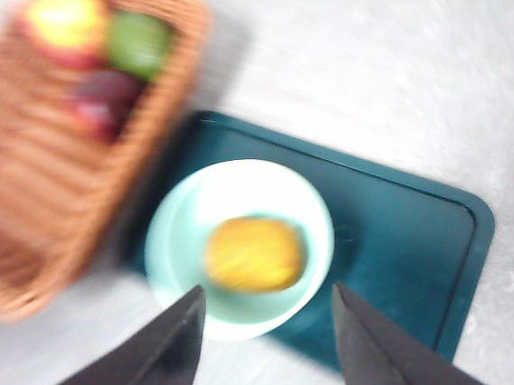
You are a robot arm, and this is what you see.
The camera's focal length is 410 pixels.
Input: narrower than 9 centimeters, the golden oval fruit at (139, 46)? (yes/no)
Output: Yes.
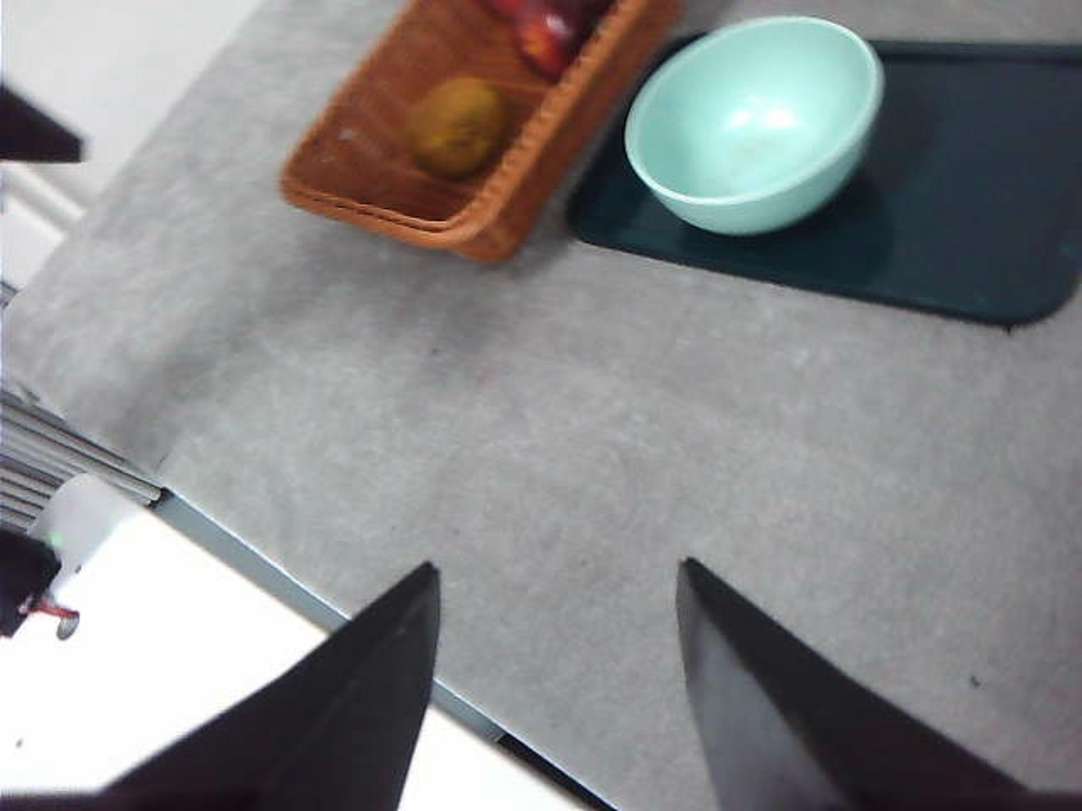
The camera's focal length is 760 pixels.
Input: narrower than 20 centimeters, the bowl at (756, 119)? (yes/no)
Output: Yes.
